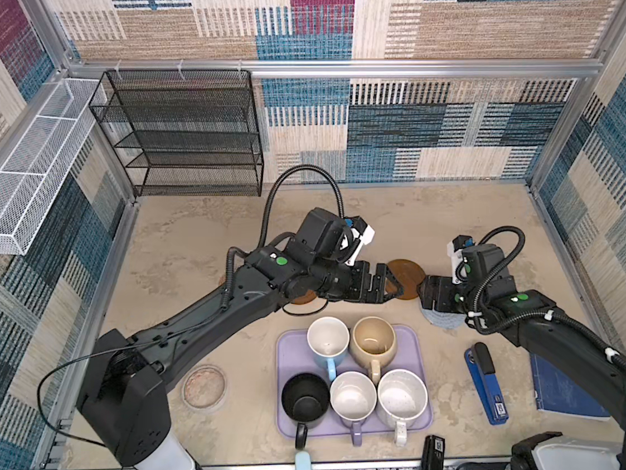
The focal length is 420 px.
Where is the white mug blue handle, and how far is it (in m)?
(328, 338), 0.911 m
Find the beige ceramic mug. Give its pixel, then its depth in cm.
(373, 343), 91.4 cm
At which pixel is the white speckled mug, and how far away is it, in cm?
(402, 393), 84.4 cm
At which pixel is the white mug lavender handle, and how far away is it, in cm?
(353, 395), 83.7 cm
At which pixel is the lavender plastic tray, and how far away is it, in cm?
(295, 354), 90.3 cm
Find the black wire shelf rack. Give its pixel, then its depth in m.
(194, 134), 1.132 m
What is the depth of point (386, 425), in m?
0.805
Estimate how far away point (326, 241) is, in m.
0.629
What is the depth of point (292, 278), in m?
0.576
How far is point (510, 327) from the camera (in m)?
0.621
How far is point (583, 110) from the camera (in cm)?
104.4
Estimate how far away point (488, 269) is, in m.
0.669
